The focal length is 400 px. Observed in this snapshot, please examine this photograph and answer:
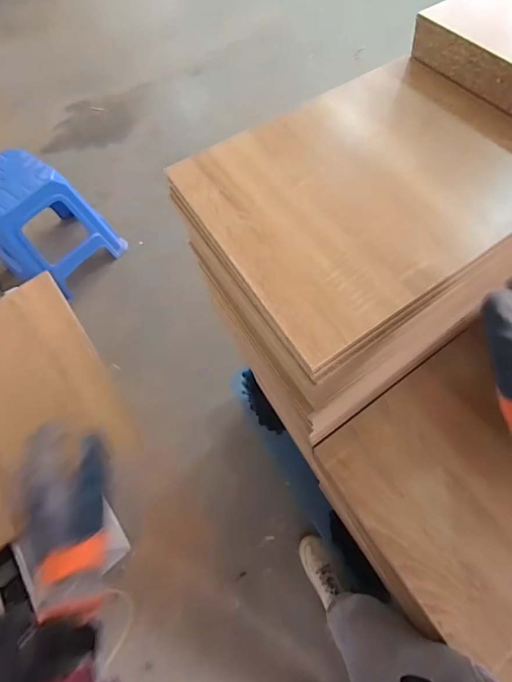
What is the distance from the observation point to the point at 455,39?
473 mm

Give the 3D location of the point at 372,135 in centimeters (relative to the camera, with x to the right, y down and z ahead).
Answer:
(15.9, -28.4, 50.1)

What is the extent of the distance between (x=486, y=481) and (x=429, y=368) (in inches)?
7.15

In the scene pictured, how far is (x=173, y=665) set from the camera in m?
1.184

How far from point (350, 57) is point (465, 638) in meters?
2.287

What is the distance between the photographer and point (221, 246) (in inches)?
17.67

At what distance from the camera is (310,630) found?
119.4 centimetres

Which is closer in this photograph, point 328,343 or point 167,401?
point 328,343

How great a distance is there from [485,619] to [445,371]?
0.327 m

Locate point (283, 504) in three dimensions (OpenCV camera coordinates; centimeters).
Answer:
(8.7, 45.5, 130.9)

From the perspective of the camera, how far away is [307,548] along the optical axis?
48.64 inches

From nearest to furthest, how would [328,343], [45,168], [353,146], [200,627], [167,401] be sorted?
1. [328,343]
2. [353,146]
3. [200,627]
4. [45,168]
5. [167,401]

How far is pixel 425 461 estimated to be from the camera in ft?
2.179

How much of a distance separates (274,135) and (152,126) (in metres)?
1.704

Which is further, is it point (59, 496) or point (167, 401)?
point (167, 401)

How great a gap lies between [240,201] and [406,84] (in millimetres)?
322

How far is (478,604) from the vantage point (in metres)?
0.594

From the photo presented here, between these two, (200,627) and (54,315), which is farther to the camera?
(200,627)

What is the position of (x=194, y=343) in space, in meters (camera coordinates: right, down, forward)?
(-0.262, -0.014, 1.803)

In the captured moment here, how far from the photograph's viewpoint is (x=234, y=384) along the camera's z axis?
4.435ft

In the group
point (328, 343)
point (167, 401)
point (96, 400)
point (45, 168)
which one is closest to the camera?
point (328, 343)

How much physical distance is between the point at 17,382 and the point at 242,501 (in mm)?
891

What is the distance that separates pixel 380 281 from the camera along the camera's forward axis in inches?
16.12
